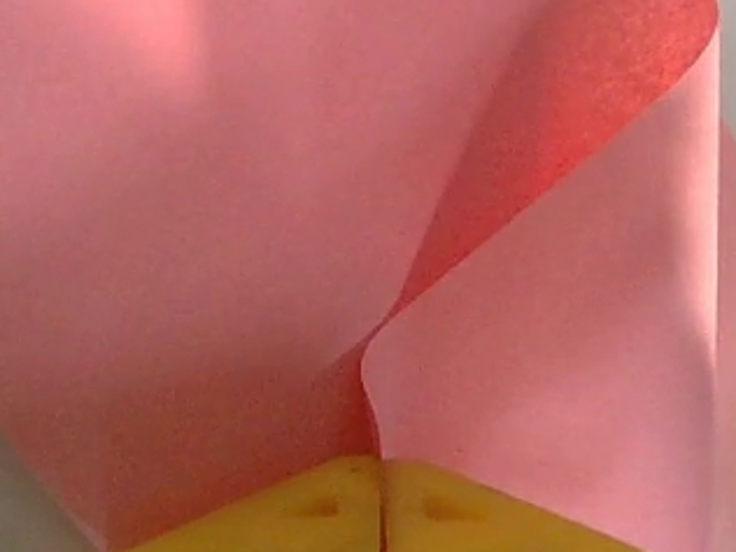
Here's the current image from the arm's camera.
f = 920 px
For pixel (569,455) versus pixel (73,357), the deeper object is pixel (569,455).
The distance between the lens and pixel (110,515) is 87 millimetres.
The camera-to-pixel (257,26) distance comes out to 94 millimetres.
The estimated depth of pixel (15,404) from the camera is 83 millimetres.
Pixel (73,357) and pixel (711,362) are 80 millimetres apart.
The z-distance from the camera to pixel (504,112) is 108 millimetres.
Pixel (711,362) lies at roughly 121 millimetres from the camera.
